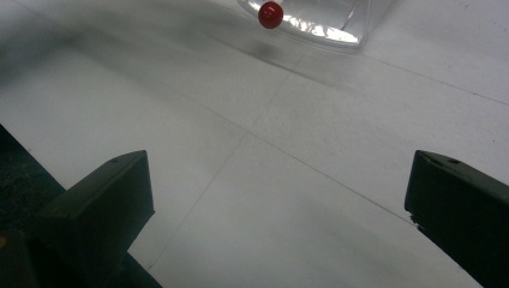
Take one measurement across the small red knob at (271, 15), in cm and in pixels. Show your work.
Physical size: about 1.6 cm
Endpoints: (258, 15), (282, 15)
Size in the image = 282 - 258 = 24 px
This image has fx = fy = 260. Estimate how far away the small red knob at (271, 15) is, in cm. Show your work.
Depth = focal length * physical size / size in the image = 260 * 1.6 / 24 = 17.3 cm
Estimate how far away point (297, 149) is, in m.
0.171
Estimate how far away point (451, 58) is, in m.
0.174
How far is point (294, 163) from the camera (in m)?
0.168
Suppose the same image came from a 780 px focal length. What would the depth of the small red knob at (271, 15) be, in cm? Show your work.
Depth = focal length * physical size / size in the image = 780 * 1.6 / 24 = 52.0 cm
